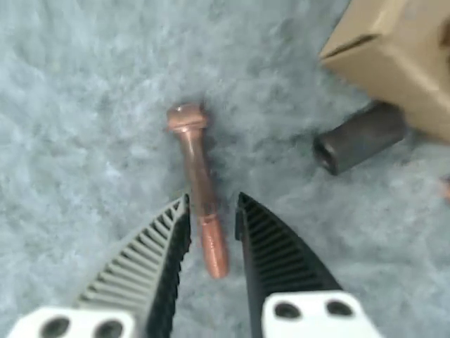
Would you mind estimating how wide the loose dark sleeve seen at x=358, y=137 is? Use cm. I'd say 1.7 cm.
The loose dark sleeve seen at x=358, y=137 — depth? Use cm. I'd estimate 12.0 cm.
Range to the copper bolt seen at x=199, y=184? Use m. 0.122 m, roughly.
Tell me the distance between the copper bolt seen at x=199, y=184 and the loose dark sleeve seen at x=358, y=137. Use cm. Just about 6.3 cm.
